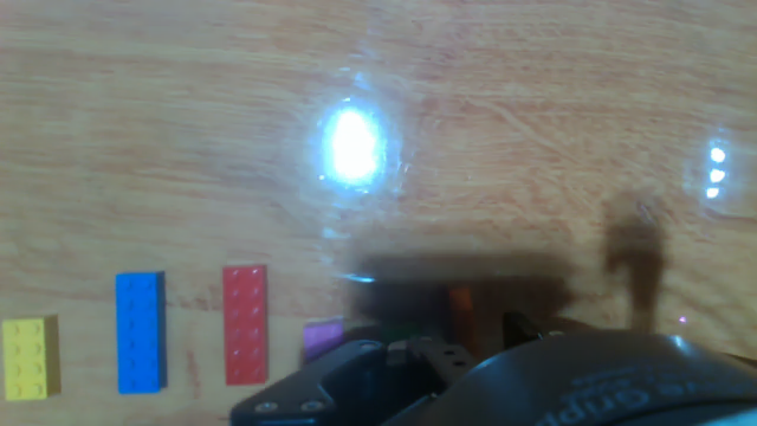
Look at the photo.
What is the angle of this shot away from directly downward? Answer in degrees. 2°
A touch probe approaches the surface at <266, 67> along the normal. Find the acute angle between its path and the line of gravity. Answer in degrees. 0°
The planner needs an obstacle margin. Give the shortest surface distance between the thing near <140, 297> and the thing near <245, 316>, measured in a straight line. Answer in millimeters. 24 millimeters
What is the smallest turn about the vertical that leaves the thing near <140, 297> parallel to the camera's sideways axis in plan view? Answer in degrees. 89°
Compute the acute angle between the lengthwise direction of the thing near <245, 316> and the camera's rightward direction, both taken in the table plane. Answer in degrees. 90°
